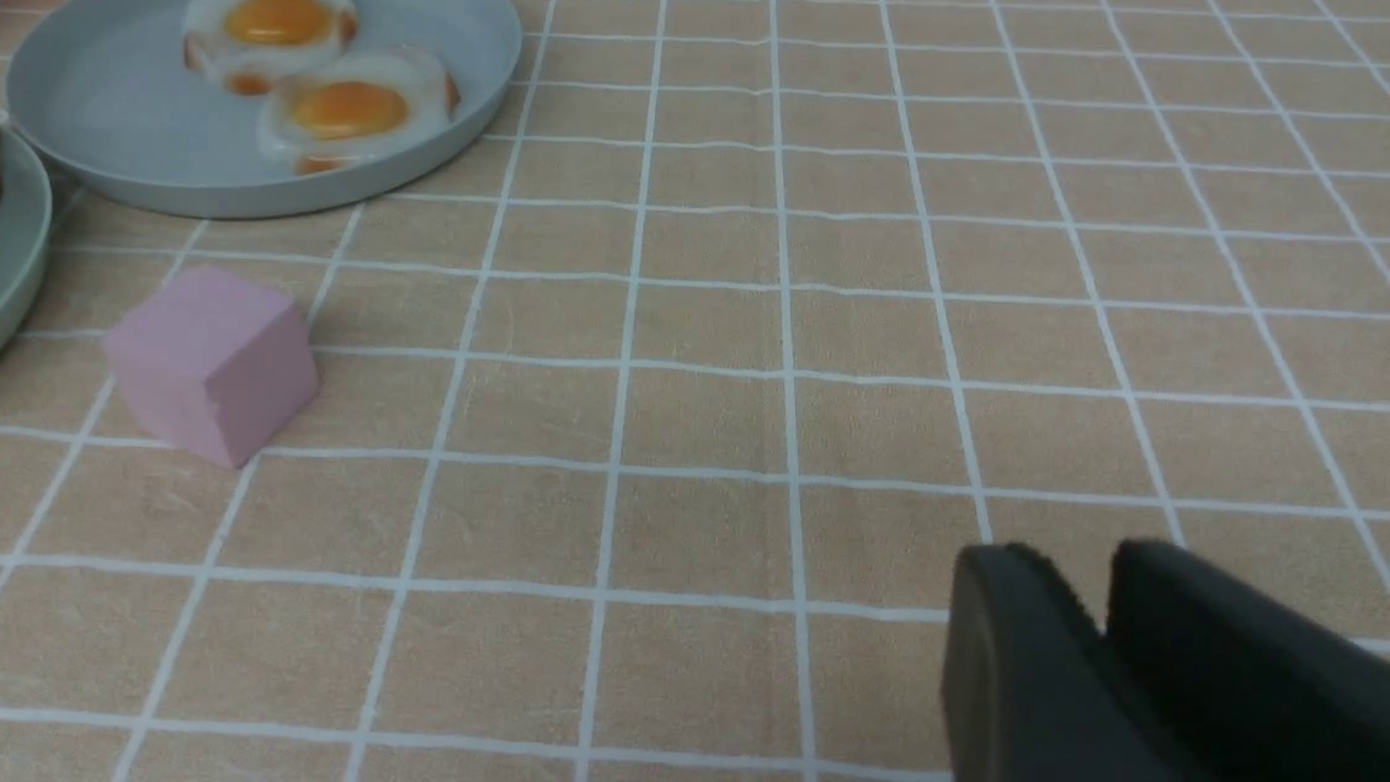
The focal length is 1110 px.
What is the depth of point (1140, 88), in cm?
44.0
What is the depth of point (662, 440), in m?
0.304
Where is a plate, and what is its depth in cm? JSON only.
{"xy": [117, 112], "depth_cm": 41.6}
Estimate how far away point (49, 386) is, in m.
0.317
